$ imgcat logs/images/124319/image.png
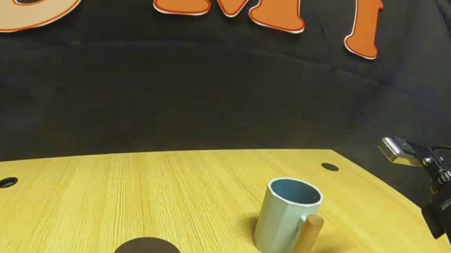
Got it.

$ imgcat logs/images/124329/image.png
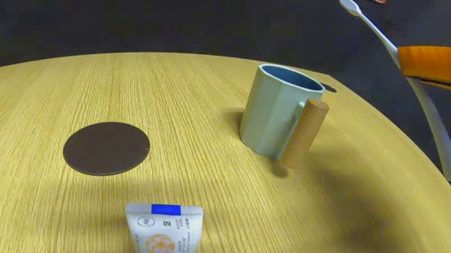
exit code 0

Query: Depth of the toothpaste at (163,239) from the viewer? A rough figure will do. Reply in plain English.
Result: Maybe 13 cm.
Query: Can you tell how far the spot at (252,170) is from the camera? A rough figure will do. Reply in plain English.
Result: Around 25 cm.
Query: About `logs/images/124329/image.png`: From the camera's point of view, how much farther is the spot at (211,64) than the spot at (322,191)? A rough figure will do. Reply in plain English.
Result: The spot at (211,64) is 28 cm farther back.
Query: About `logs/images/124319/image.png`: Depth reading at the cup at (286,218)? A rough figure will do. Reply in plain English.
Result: I'd estimate 26 cm.
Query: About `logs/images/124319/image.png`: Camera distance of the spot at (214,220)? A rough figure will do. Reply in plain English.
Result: That's 33 cm.
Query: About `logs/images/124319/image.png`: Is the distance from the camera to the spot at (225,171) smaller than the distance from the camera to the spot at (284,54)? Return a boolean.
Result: True
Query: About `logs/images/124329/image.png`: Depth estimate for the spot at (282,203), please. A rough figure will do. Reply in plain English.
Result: Its depth is about 22 cm.
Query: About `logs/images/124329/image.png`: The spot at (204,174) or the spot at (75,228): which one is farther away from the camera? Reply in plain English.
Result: The spot at (204,174), I'd say.
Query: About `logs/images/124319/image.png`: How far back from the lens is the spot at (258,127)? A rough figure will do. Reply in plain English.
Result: Maybe 68 cm.
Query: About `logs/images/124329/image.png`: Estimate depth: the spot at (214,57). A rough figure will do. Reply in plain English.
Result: Around 59 cm.
